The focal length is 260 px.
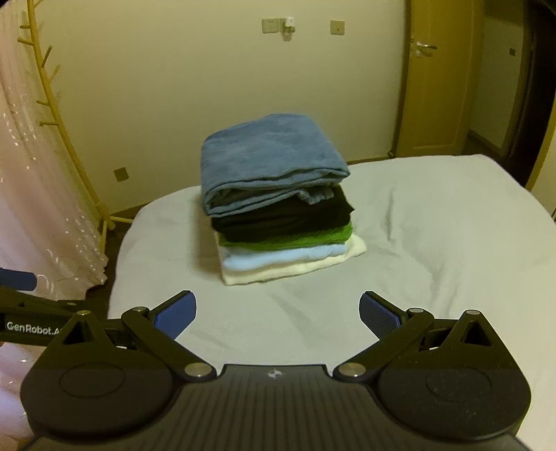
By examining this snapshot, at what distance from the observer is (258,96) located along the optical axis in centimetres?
133.3

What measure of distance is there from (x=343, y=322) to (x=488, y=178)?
79.8cm

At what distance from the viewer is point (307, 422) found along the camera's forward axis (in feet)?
0.134

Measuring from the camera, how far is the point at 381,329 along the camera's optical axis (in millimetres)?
101

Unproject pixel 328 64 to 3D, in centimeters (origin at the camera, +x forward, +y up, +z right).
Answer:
(127.6, 102.9, 29.9)

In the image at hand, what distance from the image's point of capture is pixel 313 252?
516 millimetres

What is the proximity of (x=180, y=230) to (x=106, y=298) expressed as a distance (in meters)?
0.844

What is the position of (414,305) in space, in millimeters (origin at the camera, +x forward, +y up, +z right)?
(440, -135, 266)

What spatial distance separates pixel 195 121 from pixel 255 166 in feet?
3.866

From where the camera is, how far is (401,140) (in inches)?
65.54

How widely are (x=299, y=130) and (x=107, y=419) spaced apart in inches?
19.19

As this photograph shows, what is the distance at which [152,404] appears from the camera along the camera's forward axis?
4.1 centimetres

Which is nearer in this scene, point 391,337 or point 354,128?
point 391,337

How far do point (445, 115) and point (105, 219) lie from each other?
2.527 meters

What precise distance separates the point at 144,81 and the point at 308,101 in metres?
0.974

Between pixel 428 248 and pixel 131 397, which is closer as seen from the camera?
pixel 131 397

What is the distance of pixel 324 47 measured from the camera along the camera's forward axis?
1191 millimetres

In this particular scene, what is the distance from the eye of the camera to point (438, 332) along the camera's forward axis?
73 millimetres

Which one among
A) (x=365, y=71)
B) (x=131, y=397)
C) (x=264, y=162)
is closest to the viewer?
(x=131, y=397)

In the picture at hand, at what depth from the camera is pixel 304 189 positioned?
0.392 metres

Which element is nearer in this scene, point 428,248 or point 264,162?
point 264,162

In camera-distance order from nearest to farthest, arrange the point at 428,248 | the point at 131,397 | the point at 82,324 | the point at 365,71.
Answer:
1. the point at 131,397
2. the point at 82,324
3. the point at 428,248
4. the point at 365,71

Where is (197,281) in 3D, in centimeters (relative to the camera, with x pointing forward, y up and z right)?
(51.5, -9.4, -16.8)
